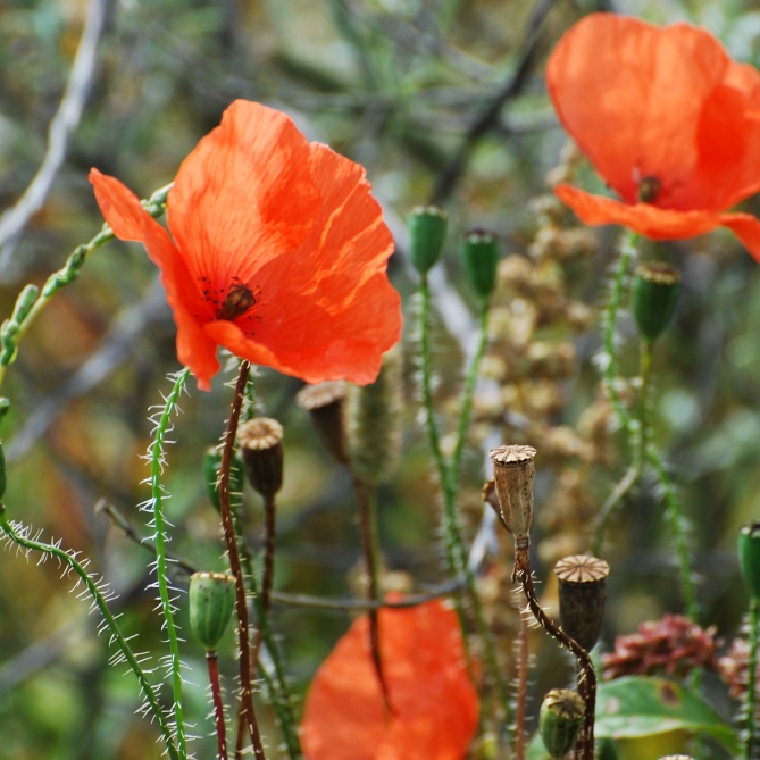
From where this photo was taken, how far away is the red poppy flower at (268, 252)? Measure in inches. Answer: 16.7 in.
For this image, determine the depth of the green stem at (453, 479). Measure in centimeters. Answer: 46.1 cm.
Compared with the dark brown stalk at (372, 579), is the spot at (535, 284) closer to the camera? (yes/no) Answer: No.
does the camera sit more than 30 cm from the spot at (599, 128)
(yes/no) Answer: Yes.
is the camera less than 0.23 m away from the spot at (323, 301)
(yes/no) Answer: No.
